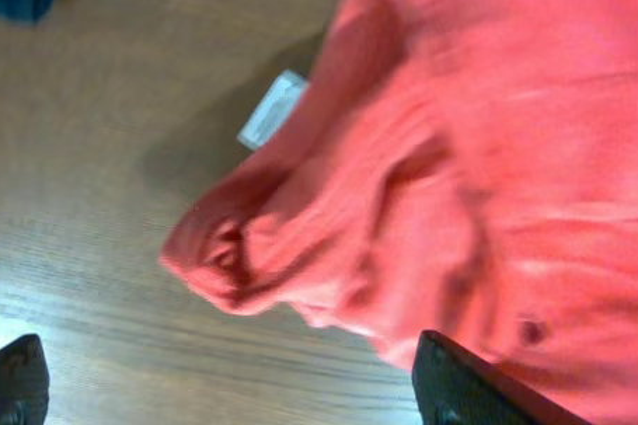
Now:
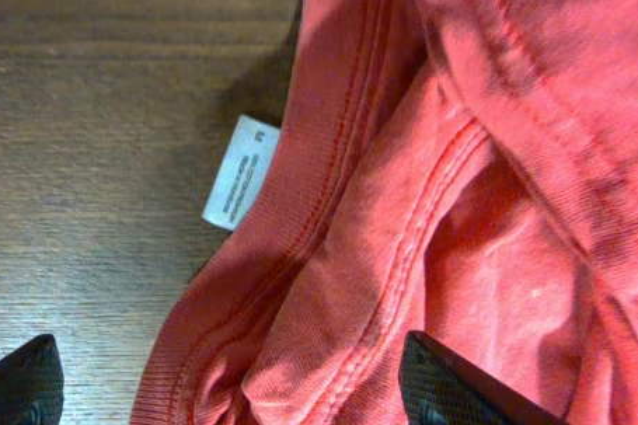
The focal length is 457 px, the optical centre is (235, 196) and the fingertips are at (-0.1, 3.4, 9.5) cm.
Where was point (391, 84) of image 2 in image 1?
[381, 66]
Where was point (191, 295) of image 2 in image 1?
[219, 186]
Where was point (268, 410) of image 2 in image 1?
[256, 242]
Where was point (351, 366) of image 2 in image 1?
[316, 222]
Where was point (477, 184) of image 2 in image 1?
[420, 147]
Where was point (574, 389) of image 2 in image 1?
[459, 302]
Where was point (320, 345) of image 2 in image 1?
[299, 209]
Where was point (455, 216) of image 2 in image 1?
[403, 162]
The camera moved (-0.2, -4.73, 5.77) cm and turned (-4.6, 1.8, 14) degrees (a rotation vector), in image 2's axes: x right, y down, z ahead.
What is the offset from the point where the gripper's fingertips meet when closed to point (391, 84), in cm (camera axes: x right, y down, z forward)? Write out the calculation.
Same point in image 1: (381, 66)
Lens distortion: small
With the camera's turn undone = (381, 66) rotated by (4.6, -1.8, -14) degrees = (329, -4)
Shift in y = -4 - 84 = -88 px
Pixels from centre = -4 - 196 = -200 px
Depth = (focal length * move down - pixels from centre * move ahead) / shift = (457 * (-4.73) - (-200) * 5.77) / (-88) = (-2161.61 - (-1154)) / (-88) = -1007.61 / (-88) = 11.5 cm
Right of the camera = (x - centre x) * depth / focal length = (391 - 235) * 11.5 / 457 = 3.9 cm
Down from the camera = (y - centre y) * depth / focal length = (84 - 196) * 11.5 / 457 = -2.8 cm
From the fingertips = (right, down, depth) - fingertips = (3.9, -2.8, 11.5) - (-0.1, 3.4, 9.5) = (4.0, -6.2, 2.0) cm
Between the fingers? no
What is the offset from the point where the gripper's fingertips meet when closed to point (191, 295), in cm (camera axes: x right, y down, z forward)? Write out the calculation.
Same point in image 1: (219, 186)
Lens distortion: small
With the camera's turn undone = (219, 186) rotated by (4.6, -1.8, -14) degrees = (198, 155)
Shift in y = 155 - 295 = -140 px
Pixels from centre = 155 - 196 = -41 px
Depth = (focal length * move down - pixels from centre * move ahead) / shift = (457 * (-4.73) - (-41) * 5.77) / (-140) = (-2161.61 - (-236.57)) / (-140) = -1925.04 / (-140) = 13.8 cm
Right of the camera = (x - centre x) * depth / focal length = (191 - 235) * 13.8 / 457 = -1.3 cm
Down from the camera = (y - centre y) * depth / focal length = (295 - 196) * 13.8 / 457 = 3.0 cm
From the fingertips = (right, down, depth) - fingertips = (-1.3, 3.0, 13.8) - (-0.1, 3.4, 9.5) = (-1.2, -0.4, 4.3) cm
Between the fingers? no
